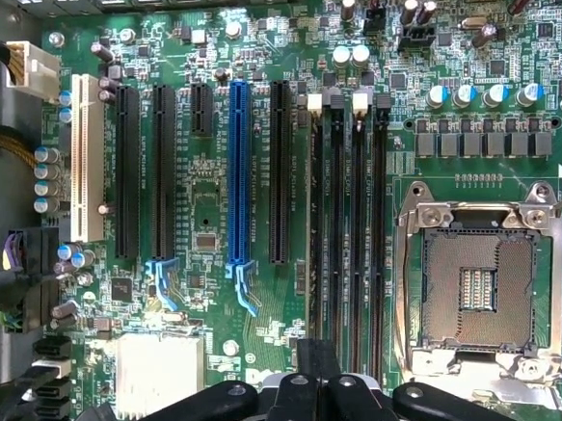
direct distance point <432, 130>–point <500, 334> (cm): 10
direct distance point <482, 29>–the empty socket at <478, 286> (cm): 12
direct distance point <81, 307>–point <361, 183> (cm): 17
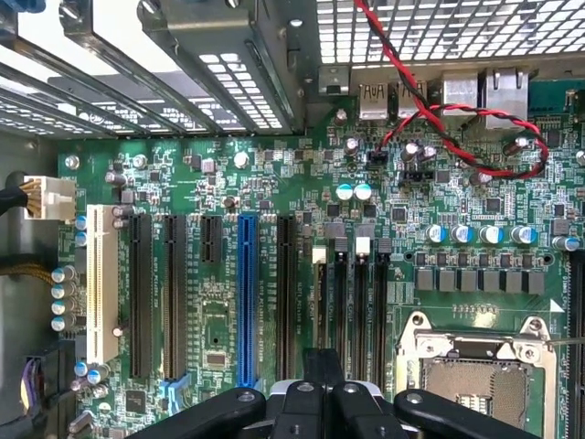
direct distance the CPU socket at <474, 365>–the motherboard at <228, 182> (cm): 16
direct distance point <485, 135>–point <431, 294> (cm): 8
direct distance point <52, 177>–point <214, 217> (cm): 9
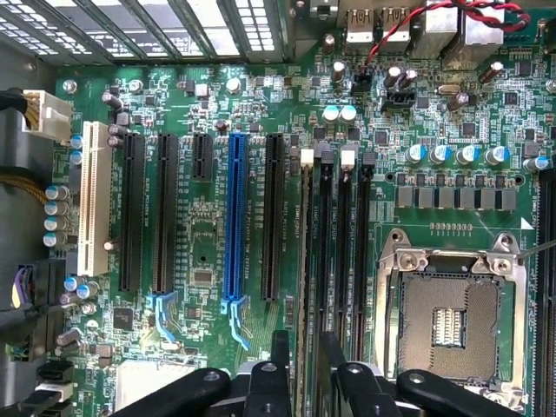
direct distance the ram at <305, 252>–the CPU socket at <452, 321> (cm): 9
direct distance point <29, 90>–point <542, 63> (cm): 27
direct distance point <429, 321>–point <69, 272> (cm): 21
